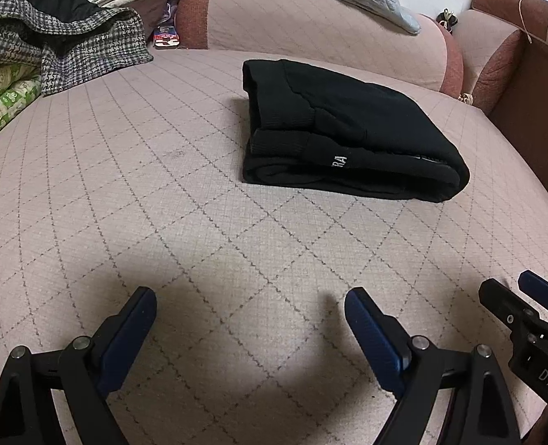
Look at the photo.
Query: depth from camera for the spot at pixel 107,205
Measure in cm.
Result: 14.9 cm
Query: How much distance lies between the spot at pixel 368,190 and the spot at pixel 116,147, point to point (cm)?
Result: 22.1 cm
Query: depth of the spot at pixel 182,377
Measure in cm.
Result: 9.3 cm
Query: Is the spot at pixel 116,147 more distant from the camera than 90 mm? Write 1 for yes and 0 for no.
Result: 1
